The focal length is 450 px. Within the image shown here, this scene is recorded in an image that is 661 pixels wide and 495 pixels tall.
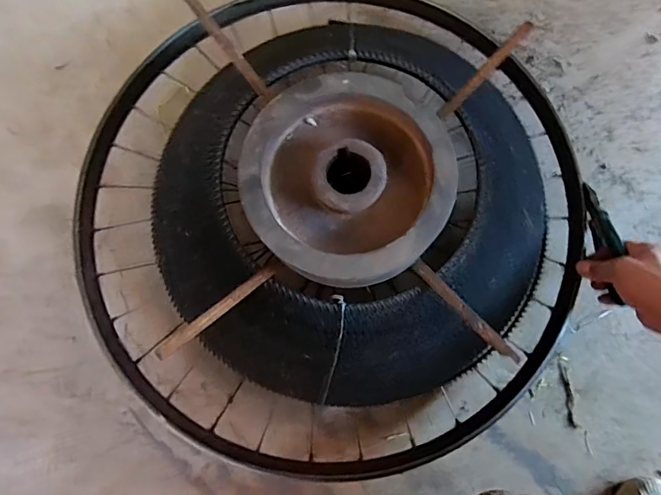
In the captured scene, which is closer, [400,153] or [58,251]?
[400,153]

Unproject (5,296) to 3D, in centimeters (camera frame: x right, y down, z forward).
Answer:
(-43.5, 6.4, 64.8)

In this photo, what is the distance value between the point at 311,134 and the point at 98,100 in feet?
1.42

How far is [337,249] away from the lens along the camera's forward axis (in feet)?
1.39

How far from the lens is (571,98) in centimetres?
63.6

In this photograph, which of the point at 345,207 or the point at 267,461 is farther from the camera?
the point at 267,461

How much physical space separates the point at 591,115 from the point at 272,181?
0.51 metres

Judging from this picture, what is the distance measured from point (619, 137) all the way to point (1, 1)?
96.3 cm

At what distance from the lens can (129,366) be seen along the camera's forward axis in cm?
55.2

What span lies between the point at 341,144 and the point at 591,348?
0.44m

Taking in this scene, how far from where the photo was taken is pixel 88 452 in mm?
599

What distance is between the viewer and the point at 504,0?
67.4 centimetres

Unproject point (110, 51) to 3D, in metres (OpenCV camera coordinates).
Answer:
(-0.334, -0.303, 0.696)

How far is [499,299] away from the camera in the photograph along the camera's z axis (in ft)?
1.64

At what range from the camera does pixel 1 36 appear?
70.4 centimetres

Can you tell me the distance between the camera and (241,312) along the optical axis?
48.6 centimetres

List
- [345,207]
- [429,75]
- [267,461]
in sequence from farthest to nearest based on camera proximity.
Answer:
[267,461], [429,75], [345,207]

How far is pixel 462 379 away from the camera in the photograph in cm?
59.8

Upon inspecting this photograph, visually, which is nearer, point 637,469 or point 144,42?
point 637,469

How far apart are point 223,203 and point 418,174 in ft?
0.65

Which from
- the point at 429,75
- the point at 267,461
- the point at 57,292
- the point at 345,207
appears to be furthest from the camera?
the point at 57,292

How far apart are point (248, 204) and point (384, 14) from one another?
411mm

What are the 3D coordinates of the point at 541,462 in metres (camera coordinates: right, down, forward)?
(0.271, 0.273, 0.572)
